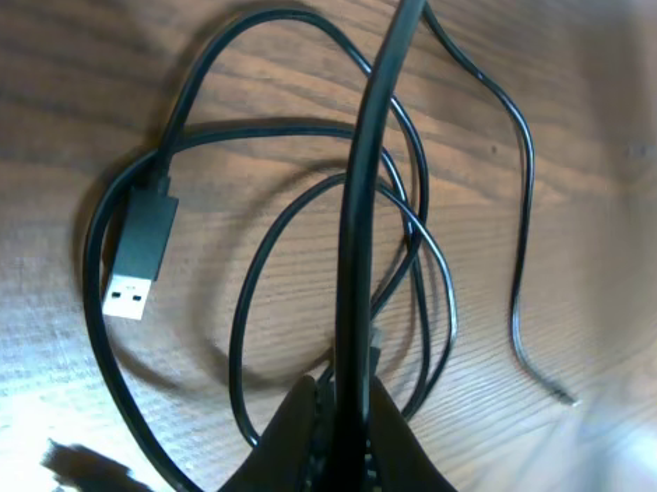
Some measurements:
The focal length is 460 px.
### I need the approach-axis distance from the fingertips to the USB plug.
5.2 cm in the pointing direction.

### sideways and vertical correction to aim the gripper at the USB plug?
Move 6.1 cm left and 0.5 cm up to align with the USB plug.

